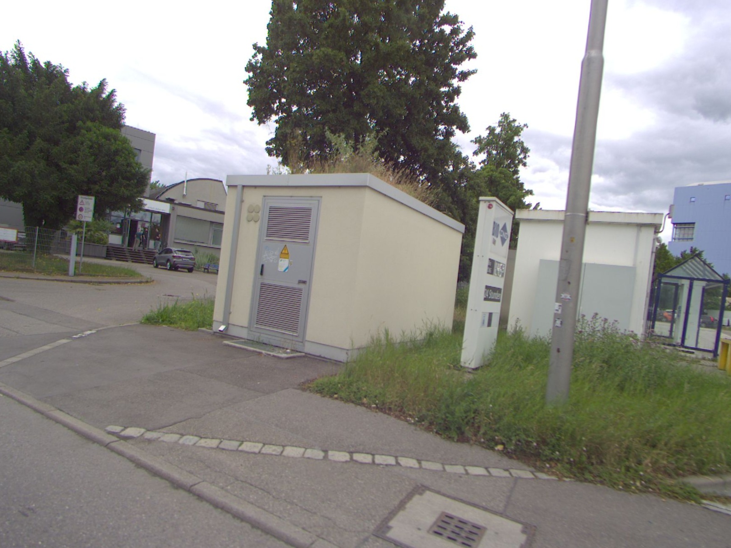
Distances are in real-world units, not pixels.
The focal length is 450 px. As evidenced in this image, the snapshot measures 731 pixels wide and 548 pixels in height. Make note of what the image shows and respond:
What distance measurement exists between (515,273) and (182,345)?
7311 mm

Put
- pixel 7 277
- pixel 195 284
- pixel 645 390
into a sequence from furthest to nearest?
pixel 195 284 > pixel 7 277 > pixel 645 390

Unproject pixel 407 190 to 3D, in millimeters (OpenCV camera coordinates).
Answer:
(767, -1476, 8379)

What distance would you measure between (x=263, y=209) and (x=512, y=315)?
6.22 meters

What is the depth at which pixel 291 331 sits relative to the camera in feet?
24.3

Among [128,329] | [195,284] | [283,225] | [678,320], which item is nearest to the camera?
[283,225]

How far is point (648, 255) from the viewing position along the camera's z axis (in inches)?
367

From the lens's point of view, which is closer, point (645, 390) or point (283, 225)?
point (645, 390)

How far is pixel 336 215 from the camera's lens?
7.15 meters

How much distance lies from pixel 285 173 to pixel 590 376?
20.9 feet

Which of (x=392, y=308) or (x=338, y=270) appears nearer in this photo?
(x=338, y=270)

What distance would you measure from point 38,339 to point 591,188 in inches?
301

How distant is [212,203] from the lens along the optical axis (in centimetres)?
5137

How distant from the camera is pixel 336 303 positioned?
23.1ft

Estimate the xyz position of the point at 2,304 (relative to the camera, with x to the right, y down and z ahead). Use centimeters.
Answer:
(-809, 66, 988)

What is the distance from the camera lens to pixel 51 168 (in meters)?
18.8

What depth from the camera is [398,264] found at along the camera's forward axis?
26.5 ft

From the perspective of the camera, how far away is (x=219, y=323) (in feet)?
27.1

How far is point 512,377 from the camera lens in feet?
18.2

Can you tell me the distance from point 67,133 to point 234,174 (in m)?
16.5

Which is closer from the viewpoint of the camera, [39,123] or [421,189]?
[421,189]

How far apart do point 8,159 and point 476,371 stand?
795 inches

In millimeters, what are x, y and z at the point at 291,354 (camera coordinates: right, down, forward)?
(-1153, 1210, 6990)
